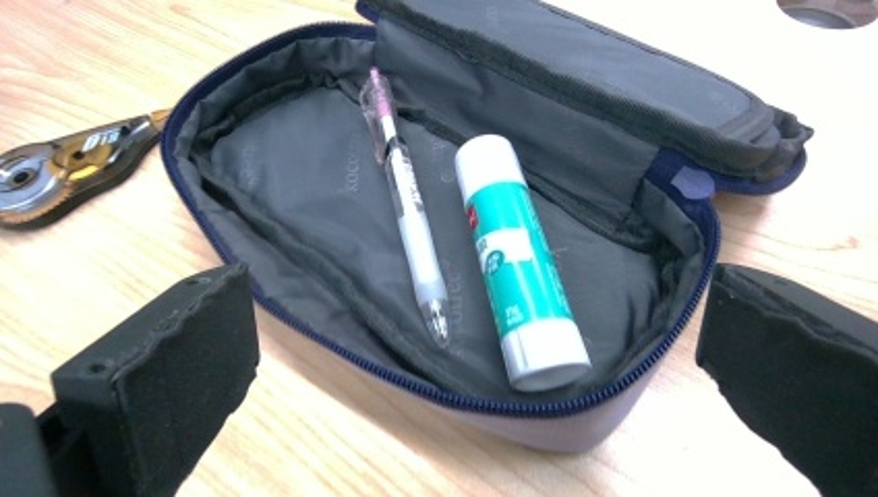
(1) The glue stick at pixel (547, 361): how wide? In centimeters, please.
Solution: 2.3 centimeters.
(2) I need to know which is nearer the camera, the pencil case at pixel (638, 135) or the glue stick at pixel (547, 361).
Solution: The glue stick.
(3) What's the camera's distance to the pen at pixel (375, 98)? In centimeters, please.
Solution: 21.1 centimeters.
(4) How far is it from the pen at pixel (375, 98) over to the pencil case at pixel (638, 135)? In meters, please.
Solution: 0.117 meters.
